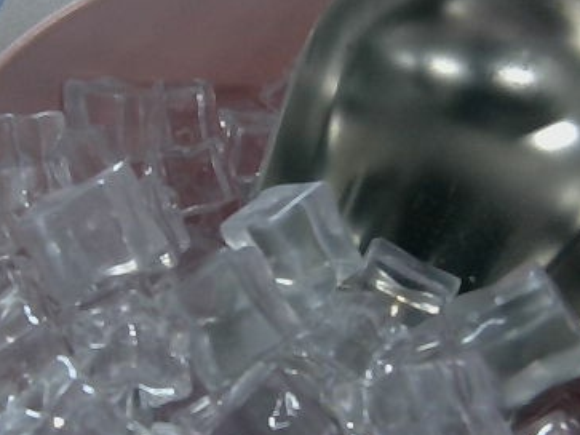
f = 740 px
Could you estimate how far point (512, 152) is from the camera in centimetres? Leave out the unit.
19.2
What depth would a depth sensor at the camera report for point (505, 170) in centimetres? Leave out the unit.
19.2
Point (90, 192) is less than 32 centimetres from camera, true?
Yes.
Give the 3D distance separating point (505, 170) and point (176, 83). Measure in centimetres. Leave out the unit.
11.2
